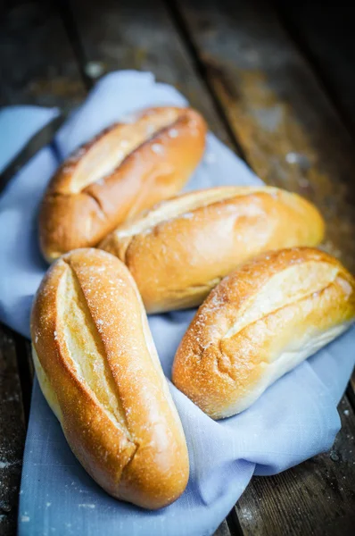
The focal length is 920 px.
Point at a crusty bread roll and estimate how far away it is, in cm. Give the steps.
Position in the image: (108, 380)
Edge pixels: (63, 256), (152, 506)
Apparent span = sqrt((152 - 63)^2 + (506 - 256)^2) = 265 px
True span ≈ 14.0 cm
Distance from the camera = focal length * true span / apparent span = 920 * 14.0 / 265 = 48.6 cm
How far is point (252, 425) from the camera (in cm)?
50.3
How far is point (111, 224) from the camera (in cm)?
58.7
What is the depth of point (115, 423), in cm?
46.8
